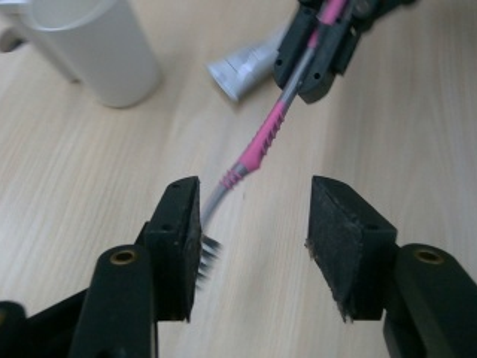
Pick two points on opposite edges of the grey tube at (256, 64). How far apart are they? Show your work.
Physical span ≈ 3.0 cm
Edge pixels: (247, 46), (263, 78)
Span in pixels = sqrt((263 - 247)^2 + (78 - 46)^2) = 36 px
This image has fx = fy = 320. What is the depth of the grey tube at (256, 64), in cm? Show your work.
Depth = focal length * physical span / span in pixels = 320 * 3.0 / 36 = 26.7 cm
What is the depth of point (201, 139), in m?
0.279
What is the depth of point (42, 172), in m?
0.300
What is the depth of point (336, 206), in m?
0.081
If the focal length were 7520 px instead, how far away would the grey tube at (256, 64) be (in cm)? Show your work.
Depth = focal length * physical span / span in pixels = 7520 * 3.0 / 36 = 626.7 cm
